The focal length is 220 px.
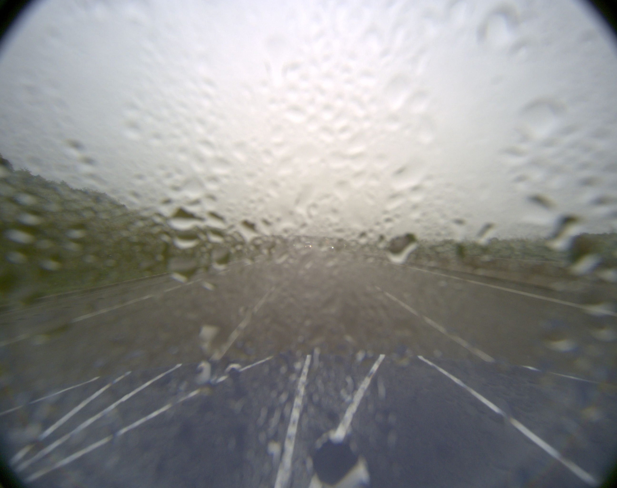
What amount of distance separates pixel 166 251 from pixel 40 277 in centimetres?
977

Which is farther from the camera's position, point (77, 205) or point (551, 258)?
point (77, 205)

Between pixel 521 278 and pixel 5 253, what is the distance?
67.0 feet

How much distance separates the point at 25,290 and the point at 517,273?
1843 cm

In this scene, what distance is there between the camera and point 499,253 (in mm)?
8654

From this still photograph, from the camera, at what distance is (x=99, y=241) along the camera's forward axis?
48.9 ft

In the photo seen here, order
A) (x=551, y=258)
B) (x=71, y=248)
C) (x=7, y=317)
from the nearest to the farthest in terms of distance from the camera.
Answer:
(x=7, y=317), (x=551, y=258), (x=71, y=248)

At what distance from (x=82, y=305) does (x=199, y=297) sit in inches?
130

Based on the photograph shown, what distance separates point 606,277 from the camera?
17.4 ft

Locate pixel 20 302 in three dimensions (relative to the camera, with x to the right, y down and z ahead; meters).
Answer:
(-9.12, 1.78, 6.83)

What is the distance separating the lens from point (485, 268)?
8.89m

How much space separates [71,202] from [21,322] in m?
26.5

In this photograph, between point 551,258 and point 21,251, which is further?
point 21,251

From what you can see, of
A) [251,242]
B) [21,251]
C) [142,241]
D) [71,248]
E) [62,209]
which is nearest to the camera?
[21,251]

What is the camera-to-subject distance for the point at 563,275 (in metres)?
6.22

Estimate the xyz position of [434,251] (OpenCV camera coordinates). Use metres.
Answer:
(7.91, 0.33, 13.74)

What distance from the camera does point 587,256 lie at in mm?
6068

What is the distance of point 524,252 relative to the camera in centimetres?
826

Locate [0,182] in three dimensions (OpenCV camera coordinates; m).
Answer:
(-28.41, -5.83, 19.89)

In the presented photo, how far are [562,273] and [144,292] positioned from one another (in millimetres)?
13686

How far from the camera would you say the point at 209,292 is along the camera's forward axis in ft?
26.3

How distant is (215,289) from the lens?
27.2ft

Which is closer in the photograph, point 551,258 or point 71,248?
point 551,258
